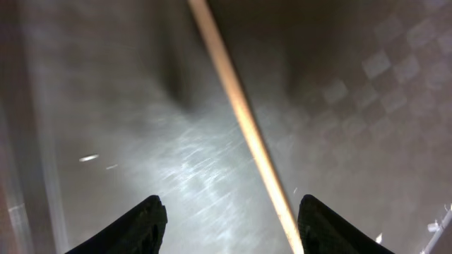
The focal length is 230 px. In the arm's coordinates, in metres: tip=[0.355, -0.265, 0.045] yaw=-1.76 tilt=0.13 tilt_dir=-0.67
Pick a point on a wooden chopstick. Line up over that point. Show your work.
Wooden chopstick: at (240, 113)
Going straight down, the gripper lands at: (222, 156)
Error right in the picture ≈ 0.010 m
Error up in the picture ≈ 0.027 m
Picture right, in the arm's axes = (cos(yaw), sin(yaw)) = (cos(-1.76), sin(-1.76)) = (-0.188, -0.982)
Picture up, in the arm's axes = (-sin(yaw), cos(yaw)) = (0.982, -0.188)
Move = error right × picture right + error up × picture up = 0.010 × (-0.188, -0.982) + 0.027 × (0.982, -0.188) = (0.025, -0.015) m
New position = tip + move = (0.355, -0.265) + (0.025, -0.015) = (0.380, -0.280) m
Distance to move = √(0.025² + (-0.015)²) = 0.029 m
Lined up before moving (within 0.02 m)? 0.029 ≥ 0.02, so no
